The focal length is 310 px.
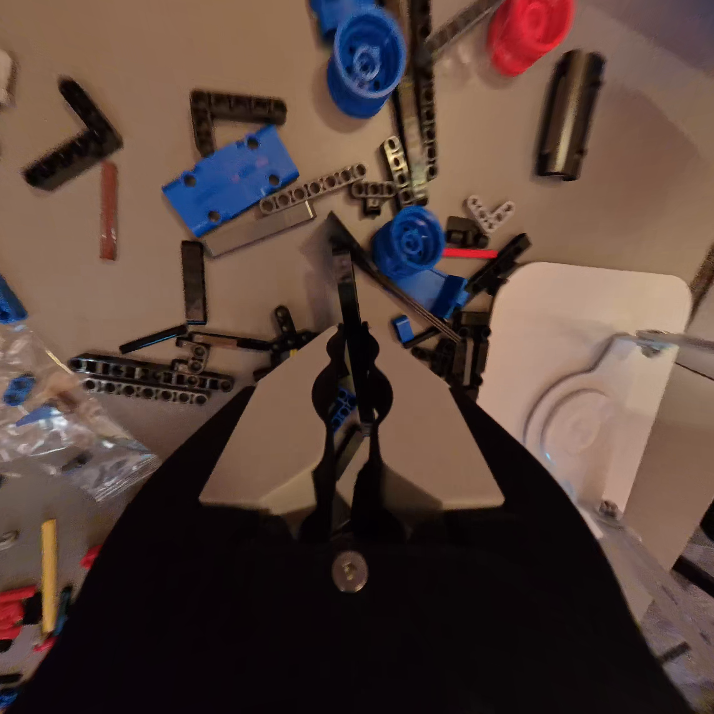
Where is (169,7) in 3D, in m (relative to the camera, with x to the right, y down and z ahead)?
(-0.075, -0.141, 0.124)

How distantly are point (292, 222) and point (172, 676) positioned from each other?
6.03 inches

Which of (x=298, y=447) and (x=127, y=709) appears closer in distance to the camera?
(x=127, y=709)

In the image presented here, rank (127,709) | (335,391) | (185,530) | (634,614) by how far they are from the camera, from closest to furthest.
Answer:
(127,709)
(185,530)
(335,391)
(634,614)

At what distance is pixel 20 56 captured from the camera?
117 millimetres

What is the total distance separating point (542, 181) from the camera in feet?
0.602

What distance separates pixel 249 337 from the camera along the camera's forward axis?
165 millimetres

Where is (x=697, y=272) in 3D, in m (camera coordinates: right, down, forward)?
(0.253, -0.063, 0.234)

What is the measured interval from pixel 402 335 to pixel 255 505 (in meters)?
0.133

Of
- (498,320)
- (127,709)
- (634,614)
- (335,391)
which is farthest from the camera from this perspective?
(634,614)

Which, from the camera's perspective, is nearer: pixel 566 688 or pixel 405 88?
pixel 566 688

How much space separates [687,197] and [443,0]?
0.662ft

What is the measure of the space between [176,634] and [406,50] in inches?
8.47

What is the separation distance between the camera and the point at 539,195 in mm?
185

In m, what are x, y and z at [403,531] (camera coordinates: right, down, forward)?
(0.031, 0.118, 0.208)

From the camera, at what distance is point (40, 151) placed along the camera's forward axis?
125mm

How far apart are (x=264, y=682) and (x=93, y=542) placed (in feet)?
0.656

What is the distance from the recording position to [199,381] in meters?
0.157

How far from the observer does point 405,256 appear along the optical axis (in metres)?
0.156

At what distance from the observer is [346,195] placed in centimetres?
15.9

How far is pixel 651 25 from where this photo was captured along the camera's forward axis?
174mm

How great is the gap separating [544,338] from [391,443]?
0.180 meters

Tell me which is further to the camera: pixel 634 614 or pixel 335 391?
pixel 634 614
